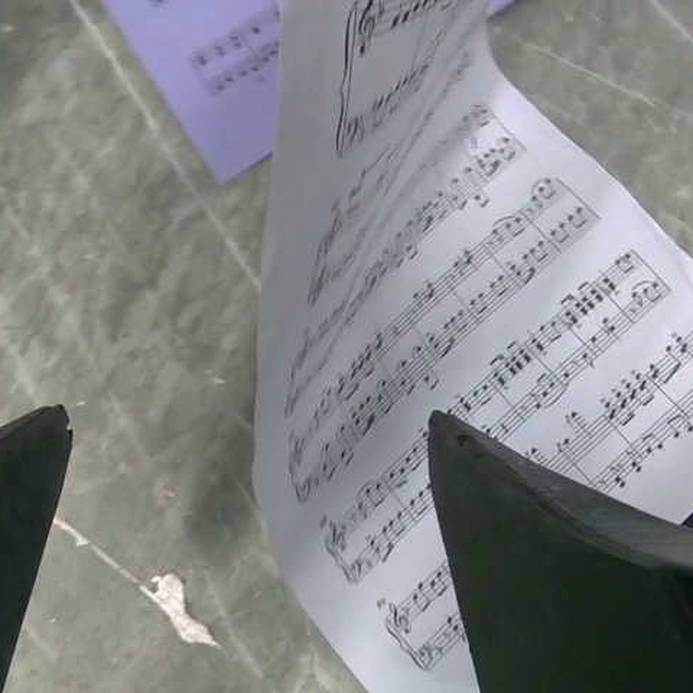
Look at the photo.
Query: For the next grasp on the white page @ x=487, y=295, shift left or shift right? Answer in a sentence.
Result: In this image, the white page @ x=487, y=295 sits on the gripper's right.
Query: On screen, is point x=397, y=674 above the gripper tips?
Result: No.
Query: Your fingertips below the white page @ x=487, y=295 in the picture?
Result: Yes.
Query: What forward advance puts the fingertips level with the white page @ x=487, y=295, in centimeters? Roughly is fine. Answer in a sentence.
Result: Only counting the approach direction, the white page @ x=487, y=295 is forward of the fingertip plane by 10cm.
